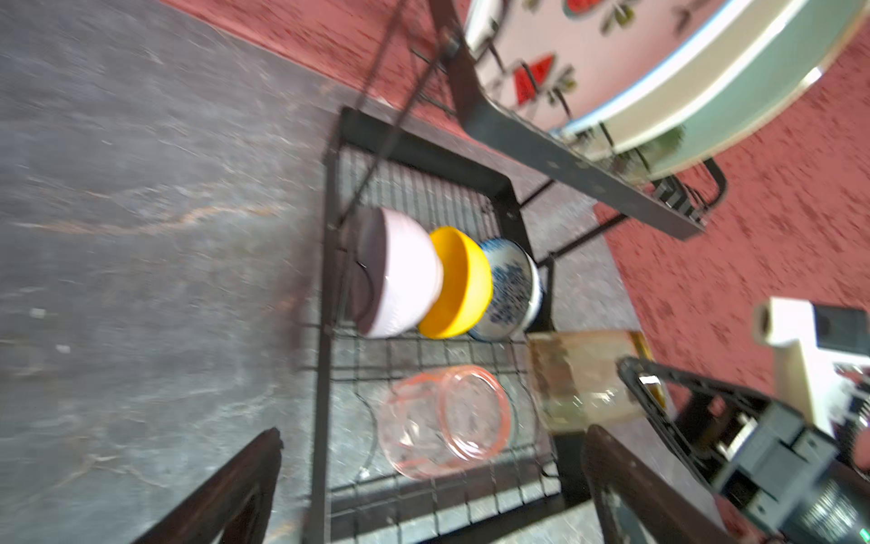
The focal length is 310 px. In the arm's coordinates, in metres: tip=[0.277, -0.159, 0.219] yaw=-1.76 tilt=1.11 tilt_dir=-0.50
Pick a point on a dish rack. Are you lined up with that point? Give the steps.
Dish rack: at (418, 511)
Spot straight below the gripper: (290, 465)
Offset right in the picture ≈ 0.118 m
Offset up in the picture ≈ -0.035 m
Picture right, in the arm's axes = (cos(yaw), sin(yaw)) = (cos(-1.76), sin(-1.76)) = (-0.188, -0.982)
Picture up, in the arm's axes = (-sin(yaw), cos(yaw)) = (0.982, -0.188)
Move = offset right × picture right + offset up × picture up = 0.118 × (-0.188, -0.982) + (-0.035) × (0.982, -0.188) = (-0.057, -0.109) m
Target = tip + move = (0.277, -0.159) + (-0.057, -0.109) = (0.220, -0.268) m
Distance to move = √((-0.057)² + (-0.109)²) = 0.123 m
Lined up (within 0.02 m)? 0.123 ≥ 0.02, so no
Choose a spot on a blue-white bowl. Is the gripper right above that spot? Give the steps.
Blue-white bowl: at (518, 291)
Spot straight below the gripper: (290, 465)
Offset right in the picture ≈ 0.212 m
Offset up in the picture ≈ 0.169 m
Picture right, in the arm's axes = (cos(yaw), sin(yaw)) = (cos(-1.76), sin(-1.76)) = (-0.188, -0.982)
Picture up, in the arm's axes = (-sin(yaw), cos(yaw)) = (0.982, -0.188)
Move = offset right × picture right + offset up × picture up = 0.212 × (-0.188, -0.982) + 0.169 × (0.982, -0.188) = (0.126, -0.240) m
Target = tip + move = (0.277, -0.159) + (0.126, -0.240) = (0.403, -0.399) m
Distance to move = √(0.126² + (-0.240)²) = 0.271 m
Lined up (within 0.02 m)? 0.271 ≥ 0.02, so no
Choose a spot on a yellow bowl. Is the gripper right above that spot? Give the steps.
Yellow bowl: at (457, 310)
Spot straight below the gripper: (290, 465)
Offset right in the picture ≈ 0.104 m
Offset up in the picture ≈ 0.114 m
Picture right, in the arm's axes = (cos(yaw), sin(yaw)) = (cos(-1.76), sin(-1.76)) = (-0.188, -0.982)
Picture up, in the arm's axes = (-sin(yaw), cos(yaw)) = (0.982, -0.188)
Move = offset right × picture right + offset up × picture up = 0.104 × (-0.188, -0.982) + 0.114 × (0.982, -0.188) = (0.092, -0.124) m
Target = tip + move = (0.277, -0.159) + (0.092, -0.124) = (0.369, -0.283) m
Distance to move = √(0.092² + (-0.124)²) = 0.154 m
Lined up (within 0.02 m)? 0.154 ≥ 0.02, so no
